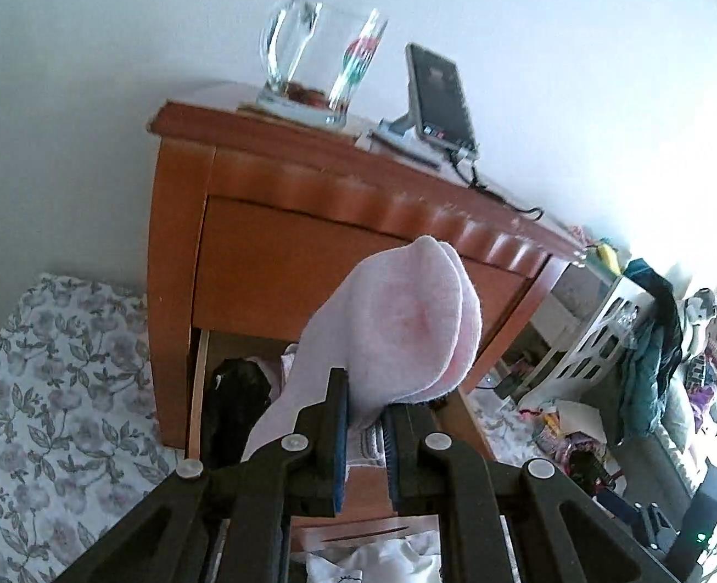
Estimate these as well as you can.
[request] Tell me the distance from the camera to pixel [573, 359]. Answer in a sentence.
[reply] The distance from the camera to pixel [573, 359] comes out to 78.2 centimeters.
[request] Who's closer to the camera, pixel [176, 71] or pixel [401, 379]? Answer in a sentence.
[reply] Looking at pixel [176, 71] and pixel [401, 379], the camera sits closer to pixel [401, 379].
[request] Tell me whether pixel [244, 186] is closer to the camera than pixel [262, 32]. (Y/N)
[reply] Y
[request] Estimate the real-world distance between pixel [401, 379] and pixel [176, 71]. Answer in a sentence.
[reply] Taking depth into account, pixel [401, 379] and pixel [176, 71] are 63.3 centimeters apart.
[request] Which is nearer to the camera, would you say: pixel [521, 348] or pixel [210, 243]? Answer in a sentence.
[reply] Between pixel [210, 243] and pixel [521, 348], the nearer to the camera turns out to be pixel [210, 243].
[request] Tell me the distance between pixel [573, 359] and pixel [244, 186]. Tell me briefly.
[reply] Pixel [573, 359] and pixel [244, 186] sit about 91.1 centimeters from each other.
